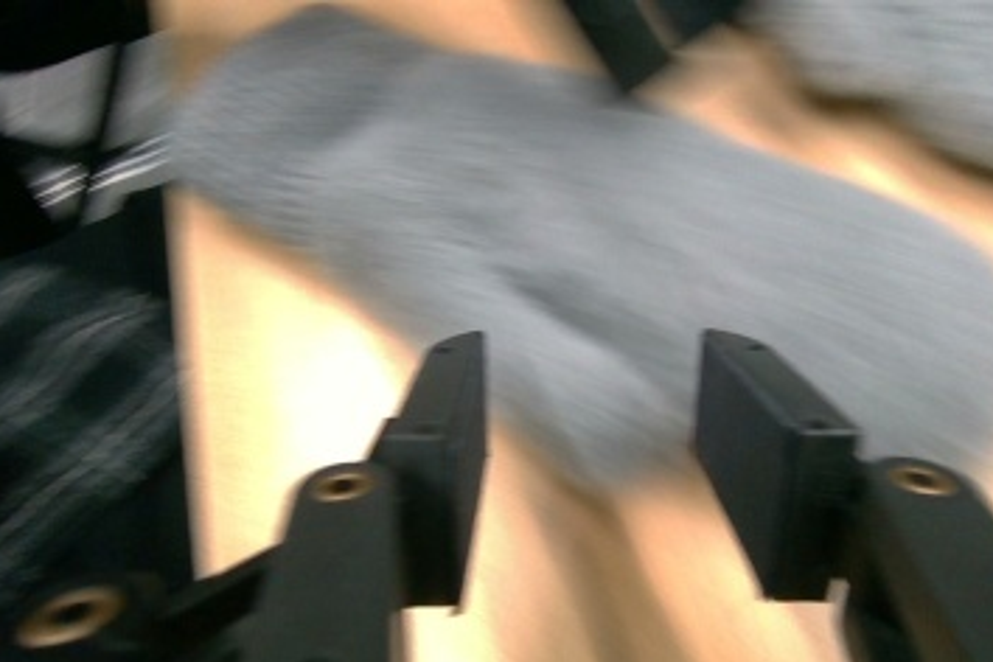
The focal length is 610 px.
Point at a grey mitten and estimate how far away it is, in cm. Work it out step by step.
Pixel: (509, 206)
Edges: (180, 111), (989, 445)
Apparent span = √((989 − 180)² + (445 − 111)²) = 875 px
Real span ≈ 24.8 cm
Distance = focal length × real span ÷ apparent span = 610 × 24.8 ÷ 875 = 17.3 cm
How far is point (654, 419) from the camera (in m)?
0.140
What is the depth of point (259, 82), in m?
0.203
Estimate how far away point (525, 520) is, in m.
0.139
